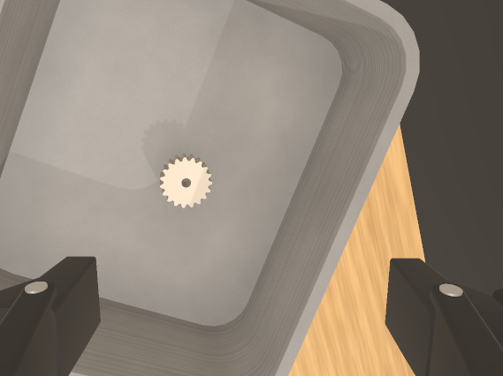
<question>How far forward until the jaws are level with the bin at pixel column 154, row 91? No need to be exact.</question>
<answer>138 mm</answer>
<question>Would the tool's pointing direction hit within 30 mm of the spot at pixel column 190, row 130? Answer yes or no.</question>
<answer>no</answer>
<question>I want to know how far the gear is from the camera. No need to be exact.</question>
<answer>241 mm</answer>
